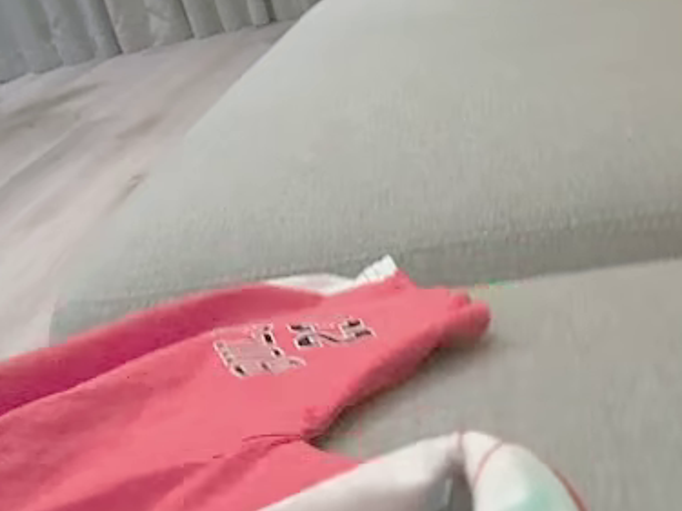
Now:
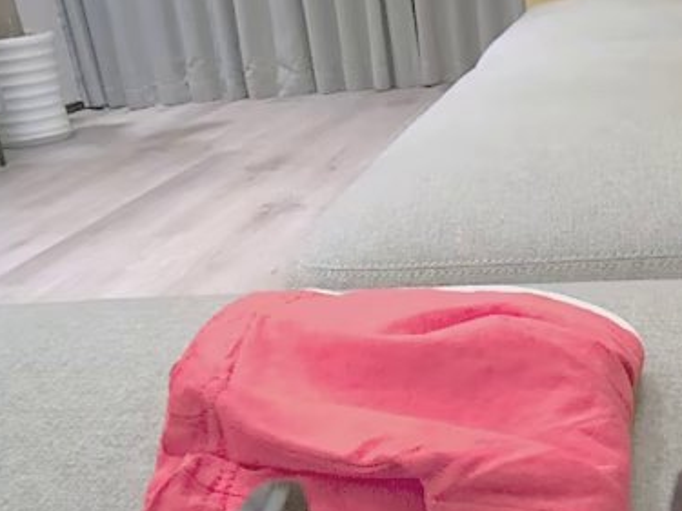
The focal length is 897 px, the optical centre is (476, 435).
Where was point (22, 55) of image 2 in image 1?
out of view
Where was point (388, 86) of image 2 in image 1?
[267, 20]
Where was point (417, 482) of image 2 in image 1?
moved
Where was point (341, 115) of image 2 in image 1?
[217, 60]
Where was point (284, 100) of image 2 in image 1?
[159, 51]
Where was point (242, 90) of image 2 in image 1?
[114, 45]
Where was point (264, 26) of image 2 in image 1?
out of view
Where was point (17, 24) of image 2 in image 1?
out of view
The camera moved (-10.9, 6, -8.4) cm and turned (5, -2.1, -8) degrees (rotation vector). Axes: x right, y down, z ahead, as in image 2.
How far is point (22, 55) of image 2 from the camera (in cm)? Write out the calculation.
In image 1: out of view, so can't triangulate
Estimated depth: about 310.4 cm
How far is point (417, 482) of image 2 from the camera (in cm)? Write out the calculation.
In image 1: it moved, so can't triangulate
Estimated depth: about 24.9 cm
